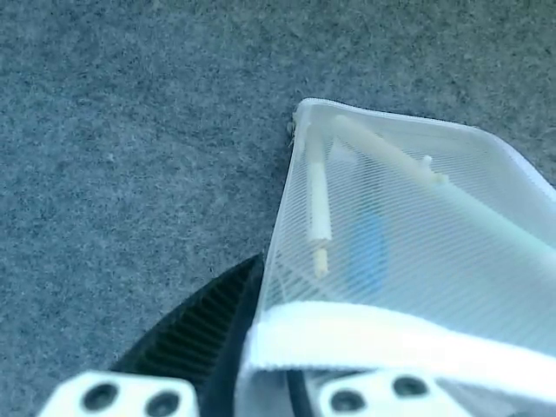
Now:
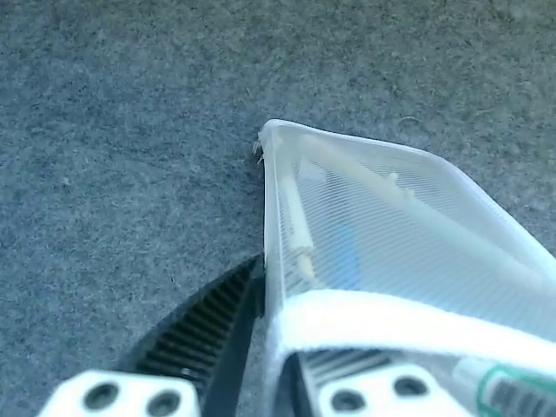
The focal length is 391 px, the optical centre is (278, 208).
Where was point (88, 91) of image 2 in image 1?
[139, 64]
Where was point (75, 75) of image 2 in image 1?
[126, 45]
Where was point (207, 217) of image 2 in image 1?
[251, 210]
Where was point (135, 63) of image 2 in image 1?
[191, 39]
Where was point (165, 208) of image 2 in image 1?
[210, 195]
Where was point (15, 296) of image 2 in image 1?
[52, 269]
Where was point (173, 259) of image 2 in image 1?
[213, 249]
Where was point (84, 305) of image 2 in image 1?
[121, 285]
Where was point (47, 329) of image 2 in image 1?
[82, 305]
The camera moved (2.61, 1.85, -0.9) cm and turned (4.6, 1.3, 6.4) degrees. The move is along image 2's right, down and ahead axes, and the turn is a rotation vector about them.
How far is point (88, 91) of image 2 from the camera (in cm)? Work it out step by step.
Match in image 1: (139, 64)
Lens distortion: small
Corrected for the turn = (139, 64) rotated by (-4.6, -1.3, -6.4) degrees = (119, 114)
Disparity in x = 119 - 88 = 31 px
Pixels from centre = 119 - 278 = -159 px
Depth = (focal length * move right - pixels from centre * move ahead) / disparity = (391 * 2.61 - (-159) * (-0.9)) / 31 = (1020.51 - 143.1) / 31 = 877.41 / 31 = 28.3 cm
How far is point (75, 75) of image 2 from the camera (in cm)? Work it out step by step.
Match in image 1: (126, 45)
Lens distortion: small
Corrected for the turn = (126, 45) rotated by (-4.6, -1.3, -6.4) degrees = (105, 97)
Disparity in x = 105 - 75 = 30 px
Pixels from centre = 105 - 278 = -173 px
Depth = (focal length * move right - pixels from centre * move ahead) / disparity = (391 * 2.61 - (-173) * (-0.9)) / 30 = (1020.51 - 155.7) / 30 = 864.81 / 30 = 28.8 cm
